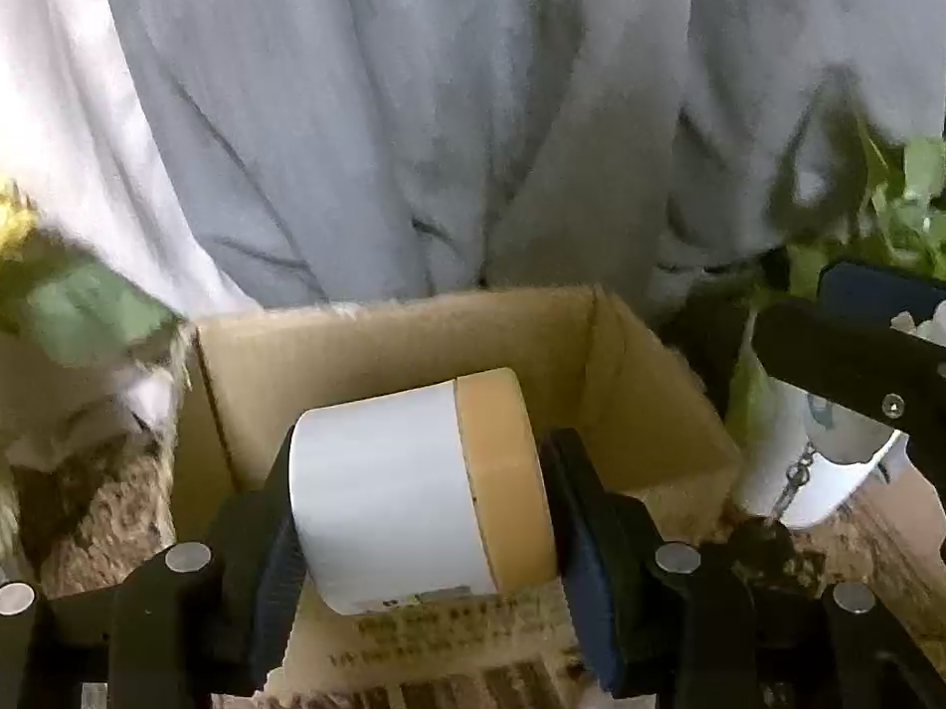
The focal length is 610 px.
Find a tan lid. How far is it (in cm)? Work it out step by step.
Pixel: (507, 483)
Endpoints: (470, 487), (541, 472)
Size in pixels = √((541 - 470)² + (487 - 472)²) = 73 px
Physical size ≈ 1.0 cm
Depth = focal length × physical size / size in pixels = 610 × 1.0 / 73 = 8.4 cm
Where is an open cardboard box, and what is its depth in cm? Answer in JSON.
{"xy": [624, 380], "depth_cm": 32.4}
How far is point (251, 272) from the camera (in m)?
0.43
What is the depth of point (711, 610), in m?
0.06
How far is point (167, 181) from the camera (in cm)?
37.8
